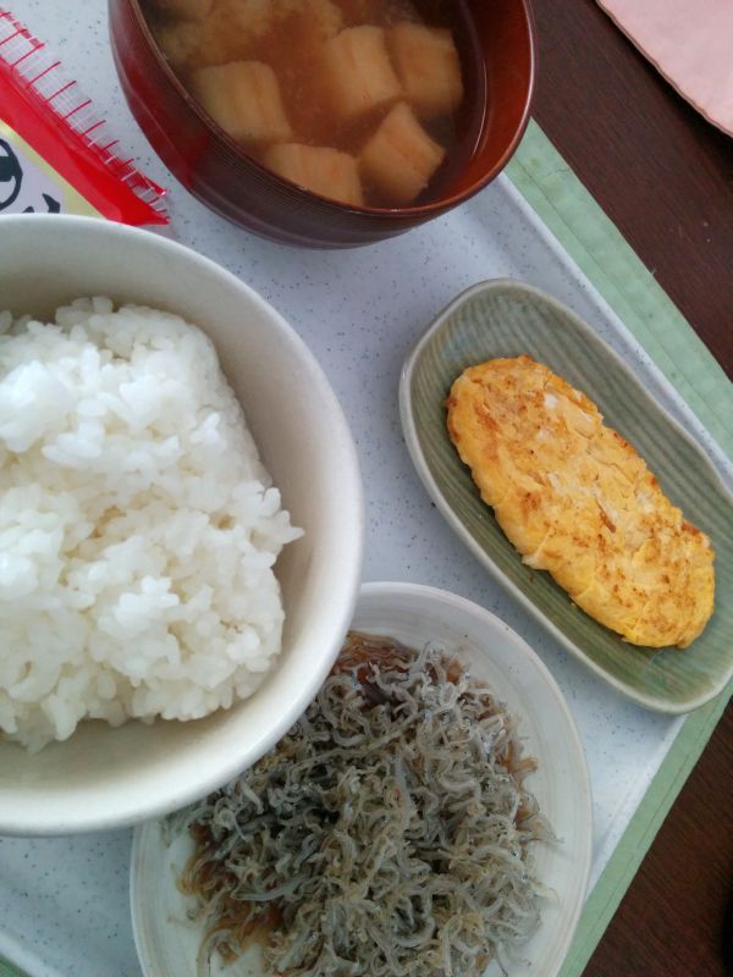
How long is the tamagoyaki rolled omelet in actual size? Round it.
11 centimeters
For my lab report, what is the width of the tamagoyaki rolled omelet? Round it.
5 centimeters
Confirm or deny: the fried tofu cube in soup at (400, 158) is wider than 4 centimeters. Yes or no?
No
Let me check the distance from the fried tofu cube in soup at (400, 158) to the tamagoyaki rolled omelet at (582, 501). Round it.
12 centimeters
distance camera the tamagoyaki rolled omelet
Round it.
41 centimeters
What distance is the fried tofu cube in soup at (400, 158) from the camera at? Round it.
36 centimeters
